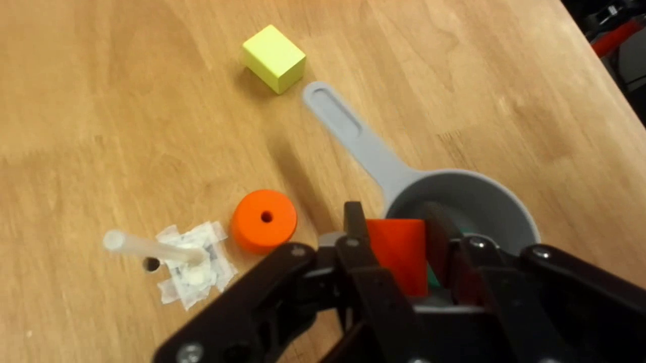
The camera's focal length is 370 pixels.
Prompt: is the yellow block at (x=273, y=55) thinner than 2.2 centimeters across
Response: Nope

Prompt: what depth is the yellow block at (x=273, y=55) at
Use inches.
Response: Estimated at 9.8 inches.

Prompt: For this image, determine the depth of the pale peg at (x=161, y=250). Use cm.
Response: Looks like 16.3 centimeters.

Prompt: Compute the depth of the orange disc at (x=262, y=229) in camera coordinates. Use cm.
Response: I'd estimate 21.6 centimeters.

